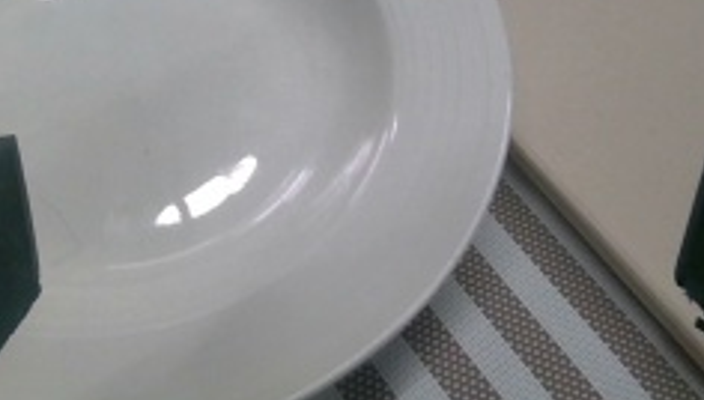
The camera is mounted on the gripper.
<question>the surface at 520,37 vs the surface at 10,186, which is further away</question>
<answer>The surface at 520,37, it's more distant.</answer>
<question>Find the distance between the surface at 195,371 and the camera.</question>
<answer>Somewhere near 130 millimeters.</answer>
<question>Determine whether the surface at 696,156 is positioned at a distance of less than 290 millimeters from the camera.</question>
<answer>yes</answer>
